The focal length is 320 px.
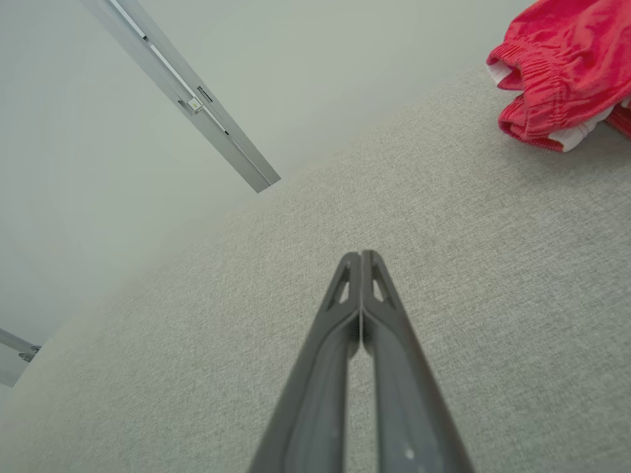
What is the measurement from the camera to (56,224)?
86.9 cm

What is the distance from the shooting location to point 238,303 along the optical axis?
286 millimetres

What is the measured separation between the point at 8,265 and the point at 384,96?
1097 mm

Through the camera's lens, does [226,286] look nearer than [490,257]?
No

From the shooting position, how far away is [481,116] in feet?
0.906

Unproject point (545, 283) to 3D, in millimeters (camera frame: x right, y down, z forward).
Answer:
(116, 24, 152)

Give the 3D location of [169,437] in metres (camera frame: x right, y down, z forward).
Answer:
(-0.102, 0.141, 0.233)

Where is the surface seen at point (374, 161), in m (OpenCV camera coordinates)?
(0.060, -0.076, 0.326)

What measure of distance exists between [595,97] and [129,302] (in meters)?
0.510

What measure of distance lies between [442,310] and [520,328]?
1.59 inches

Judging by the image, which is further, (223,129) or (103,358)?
(223,129)

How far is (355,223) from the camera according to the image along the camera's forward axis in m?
0.270

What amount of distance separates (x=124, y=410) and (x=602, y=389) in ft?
1.096

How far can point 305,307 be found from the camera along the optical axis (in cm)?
23.7

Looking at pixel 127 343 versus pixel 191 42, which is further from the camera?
pixel 191 42

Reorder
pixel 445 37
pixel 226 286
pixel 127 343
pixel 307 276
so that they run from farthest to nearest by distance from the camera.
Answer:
pixel 445 37 → pixel 127 343 → pixel 226 286 → pixel 307 276

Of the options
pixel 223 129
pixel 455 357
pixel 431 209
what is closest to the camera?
pixel 455 357

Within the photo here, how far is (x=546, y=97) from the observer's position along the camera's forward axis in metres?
0.156

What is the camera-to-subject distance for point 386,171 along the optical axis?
0.298 metres

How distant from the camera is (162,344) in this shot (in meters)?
0.316

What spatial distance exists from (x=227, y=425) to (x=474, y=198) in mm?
221

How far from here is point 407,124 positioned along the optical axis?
0.352 metres

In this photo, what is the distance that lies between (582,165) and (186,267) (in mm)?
403
